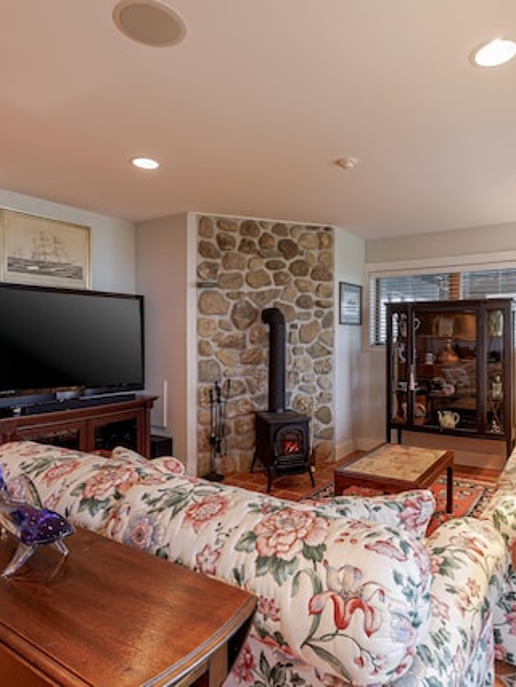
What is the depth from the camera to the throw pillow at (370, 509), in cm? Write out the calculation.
Edges: (303, 500), (426, 532)
Real size across the line of sight ~ 36.2 cm
Size in pixels = sqrt((426 - 303)**2 + (532 - 500)**2) = 127 px
Focal length ~ 460 px
Depth = focal length * real size / size in pixels = 460 * 36.2 / 127 = 131.1 cm
